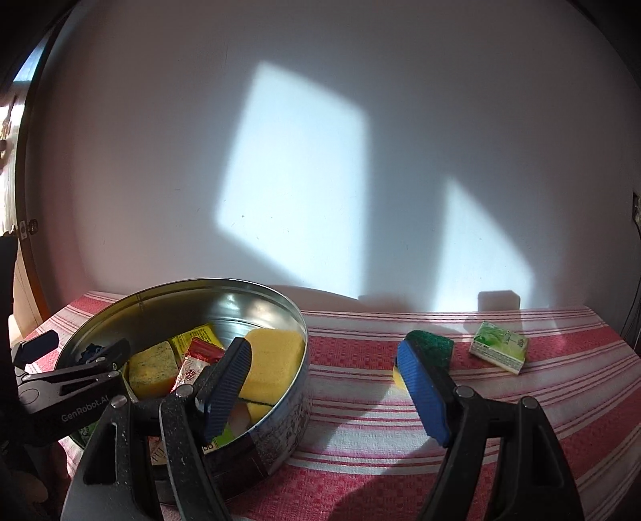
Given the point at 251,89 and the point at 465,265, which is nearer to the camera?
the point at 251,89

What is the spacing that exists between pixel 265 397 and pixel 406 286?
25.8cm

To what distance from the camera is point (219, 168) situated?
0.31 meters

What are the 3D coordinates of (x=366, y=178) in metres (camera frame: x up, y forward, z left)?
(0.122, 0.293, -0.055)

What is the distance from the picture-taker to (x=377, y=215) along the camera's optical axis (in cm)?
30.9

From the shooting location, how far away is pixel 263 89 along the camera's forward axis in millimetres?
257

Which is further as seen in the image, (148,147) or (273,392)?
(148,147)

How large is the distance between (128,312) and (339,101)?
379 millimetres

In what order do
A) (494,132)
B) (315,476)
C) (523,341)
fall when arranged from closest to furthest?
1. (315,476)
2. (523,341)
3. (494,132)

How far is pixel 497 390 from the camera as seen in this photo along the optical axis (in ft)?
0.61

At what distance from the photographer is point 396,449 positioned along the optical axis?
0.15 meters

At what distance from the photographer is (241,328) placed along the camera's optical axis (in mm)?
287

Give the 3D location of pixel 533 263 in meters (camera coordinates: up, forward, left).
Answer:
(0.020, 0.298, -0.346)

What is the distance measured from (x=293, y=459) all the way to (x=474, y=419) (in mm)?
147

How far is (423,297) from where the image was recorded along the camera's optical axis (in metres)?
0.34

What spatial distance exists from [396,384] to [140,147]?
0.51 meters

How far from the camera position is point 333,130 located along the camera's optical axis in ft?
0.90
